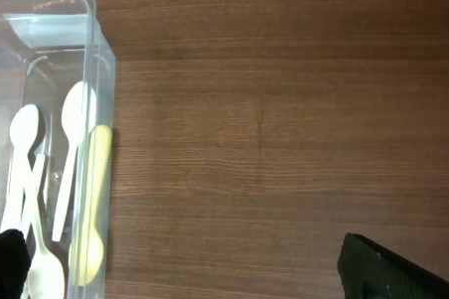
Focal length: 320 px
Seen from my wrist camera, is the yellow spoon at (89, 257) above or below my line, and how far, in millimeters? Relative to where the jaws point in the wrist view, the yellow spoon is 173 mm down.
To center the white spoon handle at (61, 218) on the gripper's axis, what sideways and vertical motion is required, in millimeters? The in-plane displacement from the gripper axis to the white spoon handle at (61, 218) amounts to 129 mm to the left and 153 mm down.
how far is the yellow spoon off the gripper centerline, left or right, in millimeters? Compared with the fingertips, the yellow spoon sits off to the side by 92 mm to the left.
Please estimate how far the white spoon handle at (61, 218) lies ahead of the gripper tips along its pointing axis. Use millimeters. In the gripper's forward direction, the gap from the tips to the white spoon handle at (61, 218) measures 194 mm.
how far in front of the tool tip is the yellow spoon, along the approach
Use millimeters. Looking down the gripper's axis, the fingertips are behind the yellow spoon by 160 mm.
